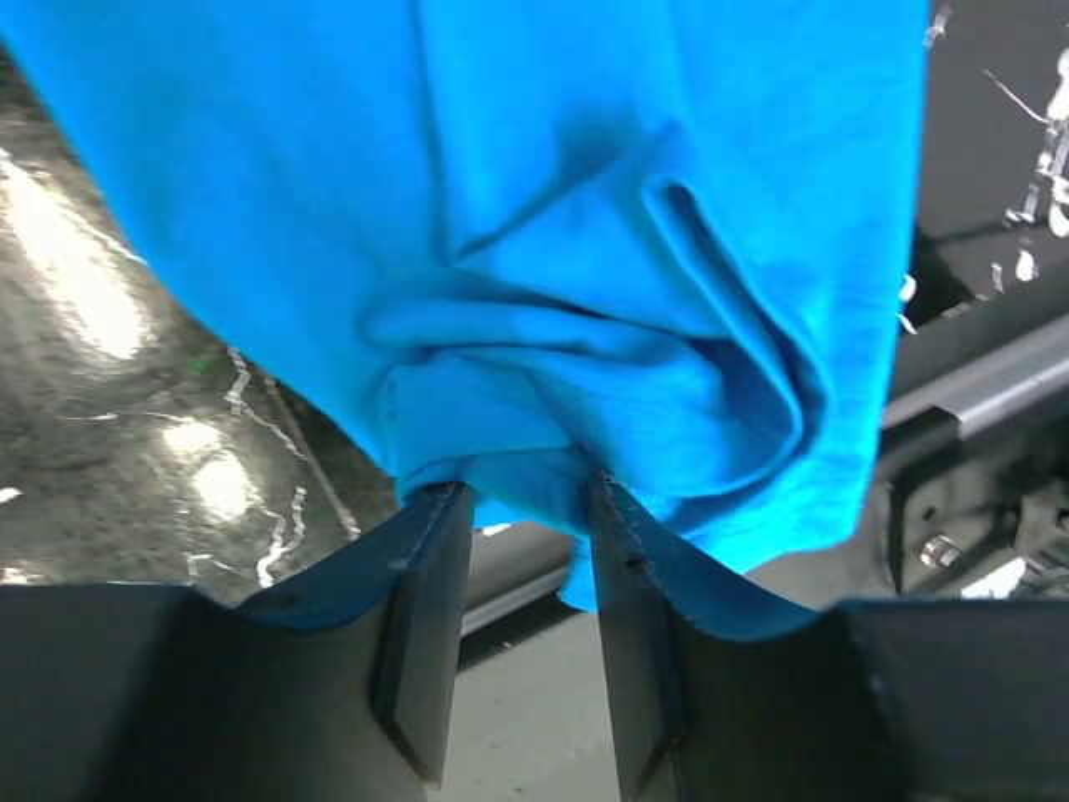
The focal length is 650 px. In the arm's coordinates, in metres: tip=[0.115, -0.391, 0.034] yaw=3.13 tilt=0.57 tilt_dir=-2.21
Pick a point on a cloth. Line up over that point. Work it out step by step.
Cloth: pixel (552, 243)
Where the gripper would land: (528, 491)
Gap right in the image ≈ 0.007 m
Gap up in the image ≈ 0.054 m
Image right, in the arm's axes = (cos(yaw), sin(yaw)) = (cos(3.13), sin(3.13)) = (-1.000, 0.012)
Image up, in the arm's axes = (-sin(yaw), cos(yaw)) = (-0.012, -1.000)
Move = gap right · image right + gap up · image up = 0.007 · (-1.000, 0.012) + 0.054 · (-0.012, -1.000) = (-0.008, -0.054) m
Target = tip + move = (0.115, -0.391) + (-0.008, -0.054) = (0.107, -0.445) m
Distance to move = √((-0.008)² + (-0.054)²) = 0.055 m
Lined up before moving (within 0.02 m)? 0.055 ≥ 0.02, so no
